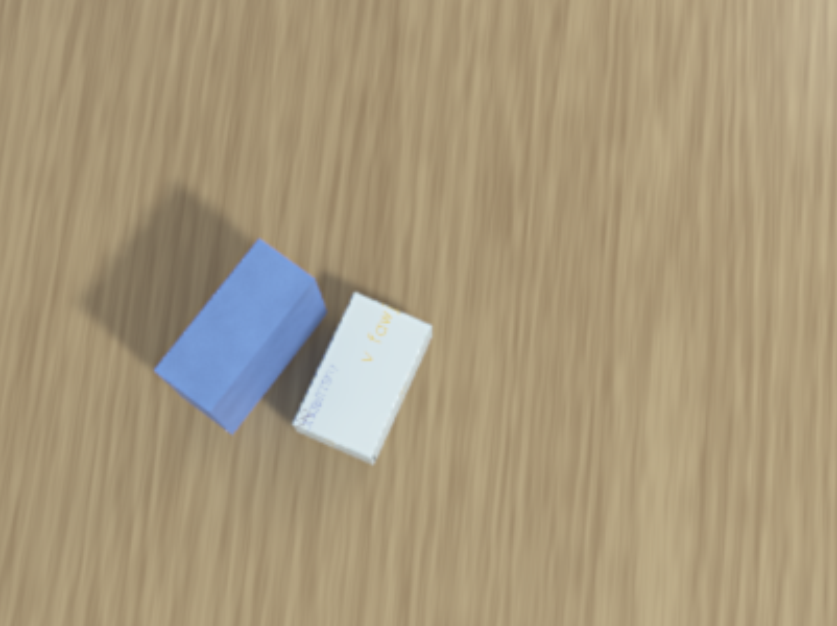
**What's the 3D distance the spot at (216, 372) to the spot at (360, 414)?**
8.3 cm.

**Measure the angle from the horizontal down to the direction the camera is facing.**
77°.

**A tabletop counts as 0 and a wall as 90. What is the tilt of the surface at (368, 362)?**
0°.

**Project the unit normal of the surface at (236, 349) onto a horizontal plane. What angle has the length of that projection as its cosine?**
90°.

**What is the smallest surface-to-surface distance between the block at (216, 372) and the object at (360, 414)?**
1.3 cm.

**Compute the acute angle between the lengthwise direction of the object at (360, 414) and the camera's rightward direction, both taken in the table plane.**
66°.

